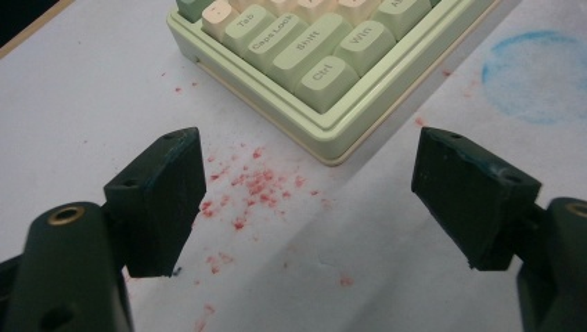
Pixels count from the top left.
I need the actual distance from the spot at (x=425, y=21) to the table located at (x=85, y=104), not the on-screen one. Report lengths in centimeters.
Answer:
22.7 centimeters
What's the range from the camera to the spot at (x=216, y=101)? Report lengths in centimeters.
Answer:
17.6 centimeters
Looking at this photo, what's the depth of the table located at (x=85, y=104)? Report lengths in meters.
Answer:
0.216 meters
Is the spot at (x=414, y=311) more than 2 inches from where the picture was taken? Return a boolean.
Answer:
True
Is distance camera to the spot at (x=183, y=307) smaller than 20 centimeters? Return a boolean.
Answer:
True
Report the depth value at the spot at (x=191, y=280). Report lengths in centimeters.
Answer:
12.9 centimeters
